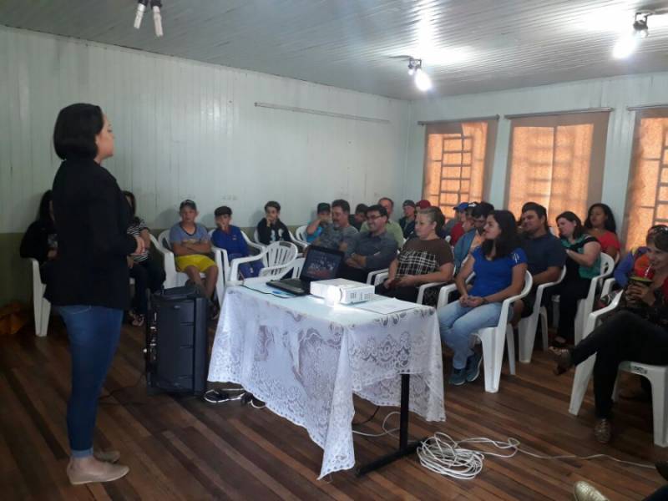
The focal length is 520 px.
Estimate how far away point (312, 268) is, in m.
2.660
